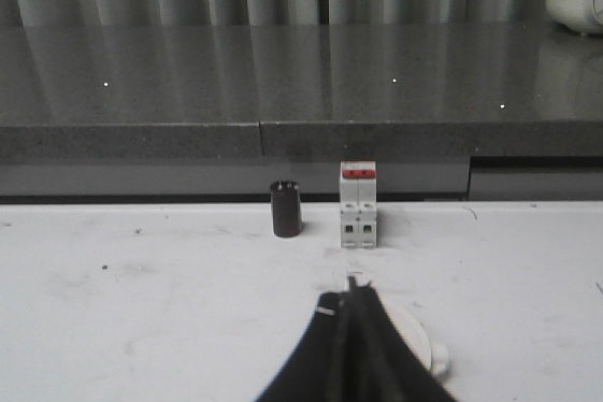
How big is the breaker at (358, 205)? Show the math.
Actual size ~ 8.2 cm
Endpoints: (358, 161), (358, 246)
Size in the image = 246 - 161 = 85 px
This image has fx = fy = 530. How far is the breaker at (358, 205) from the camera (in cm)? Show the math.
Distance from the camera = focal length * actual size / size in the image = 530 * 8.2 / 85 = 51.1 cm
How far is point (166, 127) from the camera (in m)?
0.557
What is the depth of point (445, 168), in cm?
58.4
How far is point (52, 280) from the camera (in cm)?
47.7
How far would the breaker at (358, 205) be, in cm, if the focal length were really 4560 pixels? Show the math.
Distance from the camera = focal length * actual size / size in the image = 4560 * 8.2 / 85 = 439.9 cm
